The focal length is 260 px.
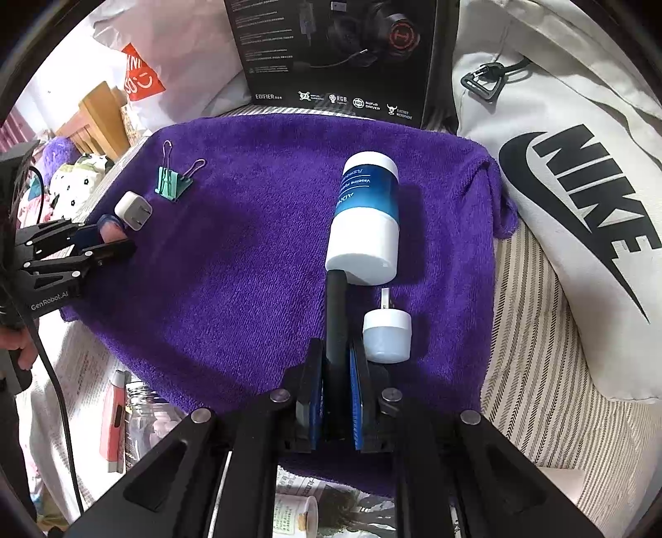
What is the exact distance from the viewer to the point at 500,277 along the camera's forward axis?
143mm

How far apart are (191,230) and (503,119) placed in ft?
0.81

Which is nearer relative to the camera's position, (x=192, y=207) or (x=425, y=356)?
(x=425, y=356)

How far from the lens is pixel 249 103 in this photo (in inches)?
10.21

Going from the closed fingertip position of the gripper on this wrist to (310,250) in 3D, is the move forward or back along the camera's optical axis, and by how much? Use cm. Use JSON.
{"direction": "forward", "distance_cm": 2.3}

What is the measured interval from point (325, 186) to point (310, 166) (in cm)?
2.6

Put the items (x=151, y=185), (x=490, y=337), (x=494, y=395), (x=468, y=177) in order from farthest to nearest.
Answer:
1. (x=151, y=185)
2. (x=468, y=177)
3. (x=494, y=395)
4. (x=490, y=337)

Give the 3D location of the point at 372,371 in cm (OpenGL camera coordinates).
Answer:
(1.4, -3.4, -9.3)

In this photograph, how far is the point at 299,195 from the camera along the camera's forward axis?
0.566 ft

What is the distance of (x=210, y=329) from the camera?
0.14 m

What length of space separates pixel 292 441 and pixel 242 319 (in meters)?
0.09

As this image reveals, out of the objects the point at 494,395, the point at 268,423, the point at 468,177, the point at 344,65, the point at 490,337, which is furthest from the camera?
the point at 344,65

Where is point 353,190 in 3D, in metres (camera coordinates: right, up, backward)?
(0.009, 0.048, -0.128)

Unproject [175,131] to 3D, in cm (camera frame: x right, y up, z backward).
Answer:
(-17.4, 16.3, -19.8)

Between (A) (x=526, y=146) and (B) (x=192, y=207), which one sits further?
(B) (x=192, y=207)

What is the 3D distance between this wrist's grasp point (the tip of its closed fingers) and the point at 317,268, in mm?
49

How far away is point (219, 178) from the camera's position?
19.1 cm

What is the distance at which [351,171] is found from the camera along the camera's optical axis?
136 millimetres

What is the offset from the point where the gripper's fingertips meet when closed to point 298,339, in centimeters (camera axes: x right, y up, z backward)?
(-2.1, 0.6, -0.1)

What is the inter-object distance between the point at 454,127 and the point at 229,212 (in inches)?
9.09

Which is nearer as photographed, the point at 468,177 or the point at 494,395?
the point at 494,395

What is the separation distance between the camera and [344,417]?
0.09m

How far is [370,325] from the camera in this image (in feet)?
0.37

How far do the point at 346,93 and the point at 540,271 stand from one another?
23.6 cm

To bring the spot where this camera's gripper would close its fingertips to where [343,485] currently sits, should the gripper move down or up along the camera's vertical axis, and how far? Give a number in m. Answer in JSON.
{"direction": "down", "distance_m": 0.068}

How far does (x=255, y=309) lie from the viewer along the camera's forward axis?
140 millimetres

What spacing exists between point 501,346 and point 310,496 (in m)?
0.14
